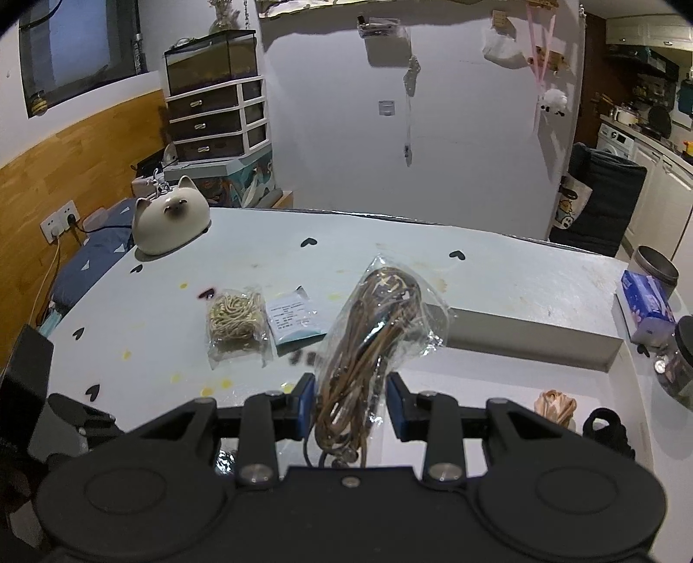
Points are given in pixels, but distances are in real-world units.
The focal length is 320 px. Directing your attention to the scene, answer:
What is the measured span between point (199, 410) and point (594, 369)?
0.432 meters

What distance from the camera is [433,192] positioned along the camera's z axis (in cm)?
114.3

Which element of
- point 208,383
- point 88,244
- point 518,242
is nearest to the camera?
point 208,383

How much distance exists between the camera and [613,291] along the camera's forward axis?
0.428 metres

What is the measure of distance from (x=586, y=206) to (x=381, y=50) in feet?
3.167

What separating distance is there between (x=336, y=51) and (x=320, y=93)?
179mm

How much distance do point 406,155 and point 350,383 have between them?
111.4 centimetres

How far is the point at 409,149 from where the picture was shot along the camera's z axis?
106.3cm

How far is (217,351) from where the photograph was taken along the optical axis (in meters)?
0.384

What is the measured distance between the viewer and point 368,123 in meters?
1.039

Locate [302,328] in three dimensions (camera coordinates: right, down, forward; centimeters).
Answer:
(-6.2, 3.4, 39.7)

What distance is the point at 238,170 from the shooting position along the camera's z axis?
1.013 metres

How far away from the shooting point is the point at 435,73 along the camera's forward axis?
0.849 metres

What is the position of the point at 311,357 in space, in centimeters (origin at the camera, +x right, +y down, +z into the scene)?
(-4.8, 6.7, 37.4)

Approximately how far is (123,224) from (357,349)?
1065 millimetres

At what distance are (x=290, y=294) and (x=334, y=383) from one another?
32.0 cm

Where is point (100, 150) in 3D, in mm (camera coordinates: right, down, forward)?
(-983, -586, 867)

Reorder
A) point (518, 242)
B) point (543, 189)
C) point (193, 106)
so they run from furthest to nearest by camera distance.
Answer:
point (543, 189) > point (193, 106) > point (518, 242)

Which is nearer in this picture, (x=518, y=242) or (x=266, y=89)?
(x=518, y=242)

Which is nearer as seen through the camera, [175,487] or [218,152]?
[175,487]

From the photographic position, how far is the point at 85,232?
868mm

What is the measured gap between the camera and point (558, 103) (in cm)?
72.5

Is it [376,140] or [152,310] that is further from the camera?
[376,140]
